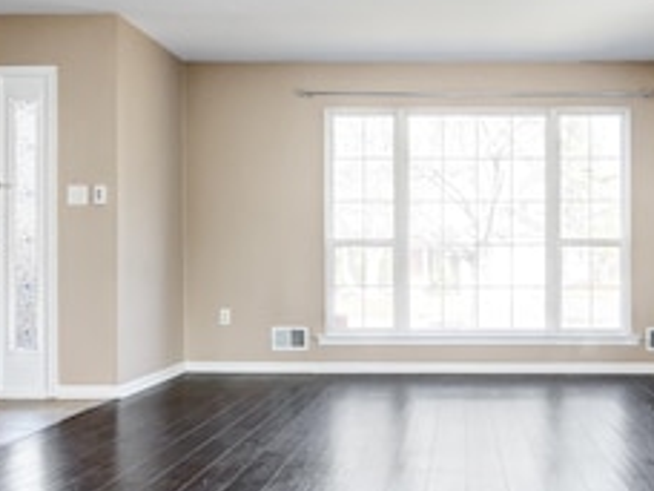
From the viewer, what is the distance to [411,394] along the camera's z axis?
21.9 ft

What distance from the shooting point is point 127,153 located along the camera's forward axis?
6.93 m

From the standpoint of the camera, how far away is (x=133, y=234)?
277 inches

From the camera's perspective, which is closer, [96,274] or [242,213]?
[96,274]

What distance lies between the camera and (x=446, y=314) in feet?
26.5

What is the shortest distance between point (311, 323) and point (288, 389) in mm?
1103

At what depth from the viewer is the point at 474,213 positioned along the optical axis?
26.4 ft

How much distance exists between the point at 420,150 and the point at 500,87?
32.1 inches

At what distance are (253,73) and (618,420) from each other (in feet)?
13.8

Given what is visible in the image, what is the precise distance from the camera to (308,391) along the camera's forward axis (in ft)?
22.8

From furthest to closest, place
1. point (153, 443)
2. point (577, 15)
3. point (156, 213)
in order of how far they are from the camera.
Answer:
point (156, 213) > point (577, 15) > point (153, 443)

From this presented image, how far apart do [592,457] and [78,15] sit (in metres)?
4.39

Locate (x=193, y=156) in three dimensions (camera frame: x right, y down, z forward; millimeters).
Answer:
(-1052, -713, 8261)

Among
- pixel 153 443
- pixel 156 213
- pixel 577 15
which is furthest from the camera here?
pixel 156 213

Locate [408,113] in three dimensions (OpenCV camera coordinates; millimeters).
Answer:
(671, -1058, 8095)

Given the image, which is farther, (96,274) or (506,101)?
(506,101)

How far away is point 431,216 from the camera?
26.5 ft

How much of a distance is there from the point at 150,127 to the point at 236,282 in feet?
4.94

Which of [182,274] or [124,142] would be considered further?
[182,274]

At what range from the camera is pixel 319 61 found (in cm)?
813

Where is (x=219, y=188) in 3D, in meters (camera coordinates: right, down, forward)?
(-0.85, -0.46, 8.25)

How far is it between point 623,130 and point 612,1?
2076 mm

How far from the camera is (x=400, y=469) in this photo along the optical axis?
430 centimetres
